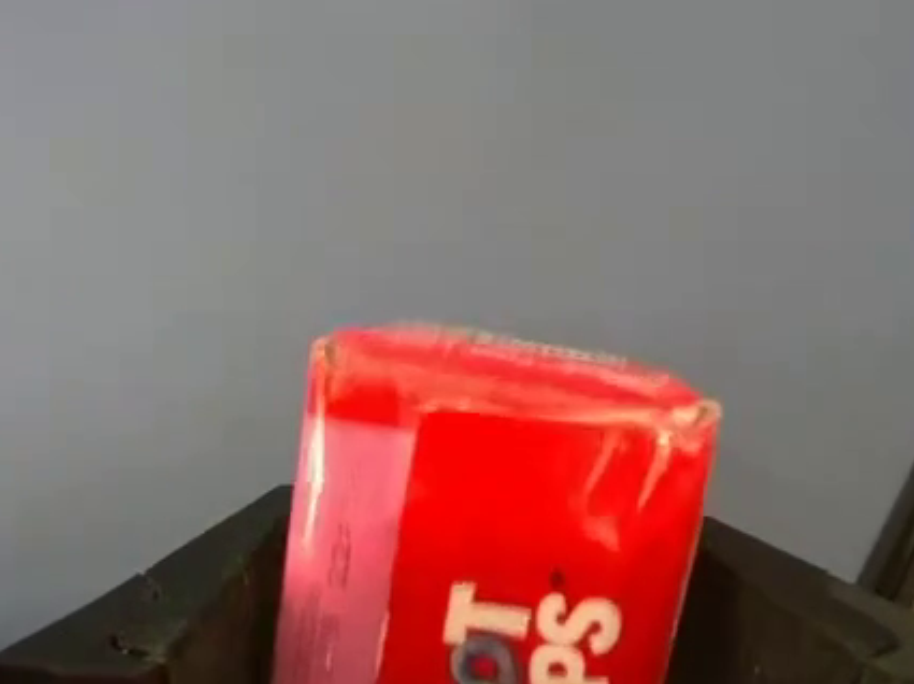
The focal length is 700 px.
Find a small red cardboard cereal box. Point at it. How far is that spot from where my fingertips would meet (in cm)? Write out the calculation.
Where the fingertips would meet: at (464, 515), depth ~ 11.0 cm
Small red cardboard cereal box: at (506, 459), depth ~ 6.8 cm
Forward = object depth - fingertip depth = 6.8 - 11.0 = -4.2 cm
Right of the fingertips ~ 0.0 cm
Down from the fingertips ~ -1.3 cm
Straight-line distance = sqrt(forward**2 + right**2 + down**2) = sqrt((-4.2)**2 + 0.0**2 + (-1.3)**2) = 4.4 cm
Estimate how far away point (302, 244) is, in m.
0.185
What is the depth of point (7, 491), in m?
0.195
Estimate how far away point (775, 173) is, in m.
0.180
